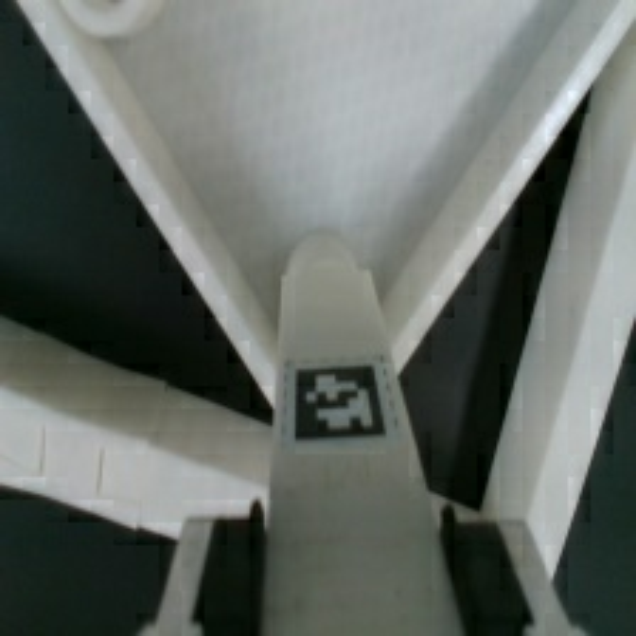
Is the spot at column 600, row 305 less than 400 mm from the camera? Yes
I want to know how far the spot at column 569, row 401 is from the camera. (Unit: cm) About 18.0 cm
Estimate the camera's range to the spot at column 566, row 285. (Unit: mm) About 185 mm
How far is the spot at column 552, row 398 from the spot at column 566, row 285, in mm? About 27 mm
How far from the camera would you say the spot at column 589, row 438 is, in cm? About 18.5 cm
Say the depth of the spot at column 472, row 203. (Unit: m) About 0.175 m
